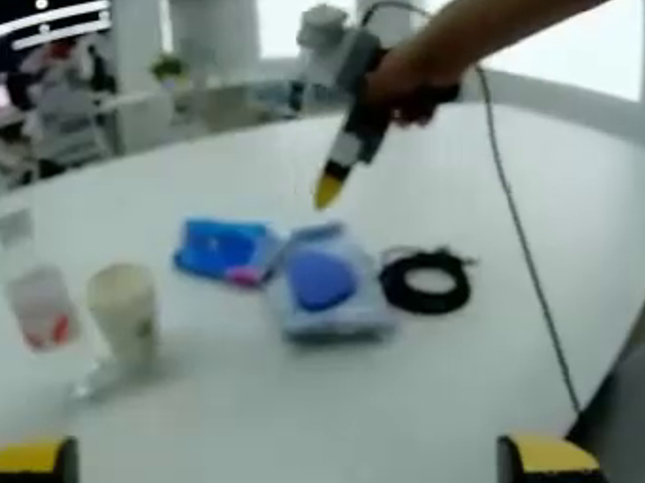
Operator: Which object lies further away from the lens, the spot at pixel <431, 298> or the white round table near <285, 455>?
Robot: The spot at pixel <431, 298>.
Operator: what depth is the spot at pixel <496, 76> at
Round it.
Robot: 241cm.
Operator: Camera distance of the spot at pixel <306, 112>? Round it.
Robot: 255cm.
